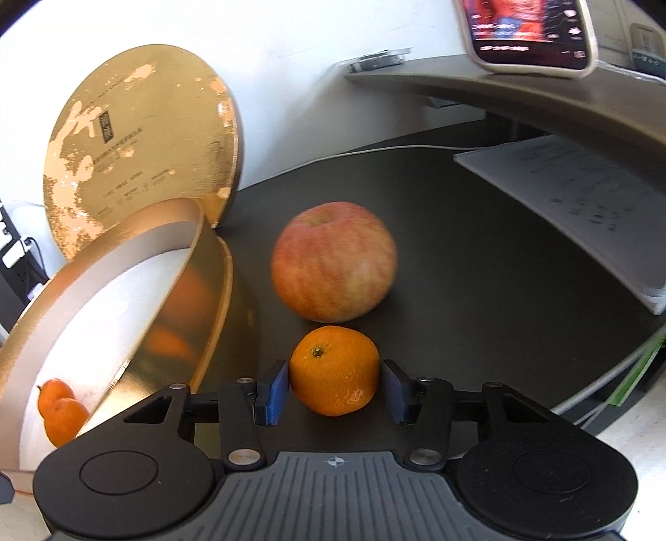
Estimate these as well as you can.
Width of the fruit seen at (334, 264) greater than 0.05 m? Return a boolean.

True

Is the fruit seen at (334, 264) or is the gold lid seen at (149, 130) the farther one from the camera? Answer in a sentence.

Measured from the camera, the farther of the fruit seen at (334, 264) and the gold lid seen at (149, 130) is the gold lid.

